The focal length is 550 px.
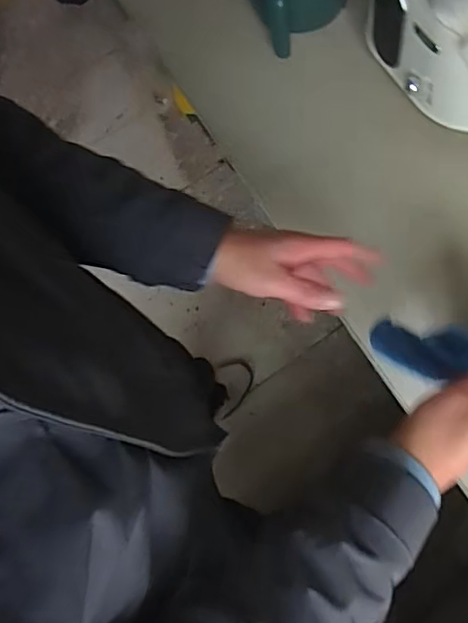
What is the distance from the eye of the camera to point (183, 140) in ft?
5.338

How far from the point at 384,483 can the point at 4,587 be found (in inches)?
9.18

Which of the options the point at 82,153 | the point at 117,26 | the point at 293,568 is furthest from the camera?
the point at 117,26

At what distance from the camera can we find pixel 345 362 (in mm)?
1346

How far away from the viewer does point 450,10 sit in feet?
1.496

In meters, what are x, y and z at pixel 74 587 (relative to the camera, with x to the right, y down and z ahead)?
(-0.058, 0.105, 0.260)

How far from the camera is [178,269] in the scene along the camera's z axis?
466 millimetres

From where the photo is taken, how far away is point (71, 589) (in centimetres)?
25.9

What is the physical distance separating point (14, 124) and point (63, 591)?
1.057 feet

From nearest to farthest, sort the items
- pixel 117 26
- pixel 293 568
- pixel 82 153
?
pixel 293 568
pixel 82 153
pixel 117 26

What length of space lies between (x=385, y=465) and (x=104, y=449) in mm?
196

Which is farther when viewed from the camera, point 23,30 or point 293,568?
point 23,30

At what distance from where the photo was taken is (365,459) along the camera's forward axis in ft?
1.305

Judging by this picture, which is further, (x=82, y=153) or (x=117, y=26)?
(x=117, y=26)

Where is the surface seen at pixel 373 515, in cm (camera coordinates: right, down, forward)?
(9.4, 12.8, 37.6)

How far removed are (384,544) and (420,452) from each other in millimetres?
61

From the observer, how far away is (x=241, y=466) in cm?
136.0

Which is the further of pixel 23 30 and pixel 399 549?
pixel 23 30

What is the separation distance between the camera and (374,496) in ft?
1.251

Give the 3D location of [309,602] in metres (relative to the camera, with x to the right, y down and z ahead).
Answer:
(0.049, 0.163, 0.352)

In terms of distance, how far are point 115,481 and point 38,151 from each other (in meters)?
0.261

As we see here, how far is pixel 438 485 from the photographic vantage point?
0.398 meters

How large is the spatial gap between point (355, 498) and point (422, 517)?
52 mm
